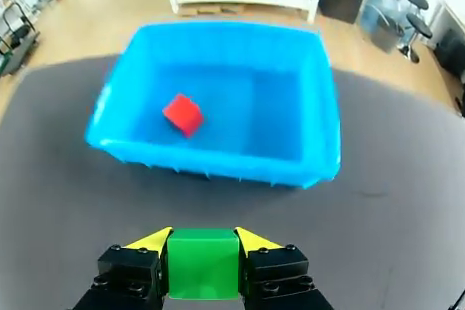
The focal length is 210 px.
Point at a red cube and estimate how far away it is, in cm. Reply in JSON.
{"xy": [183, 113], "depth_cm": 21.7}
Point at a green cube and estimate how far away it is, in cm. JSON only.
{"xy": [202, 263], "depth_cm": 8.8}
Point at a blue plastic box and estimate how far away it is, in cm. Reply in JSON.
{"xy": [310, 130], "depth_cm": 20.5}
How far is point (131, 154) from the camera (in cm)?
19.2
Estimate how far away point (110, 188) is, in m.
0.232
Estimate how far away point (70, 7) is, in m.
1.938
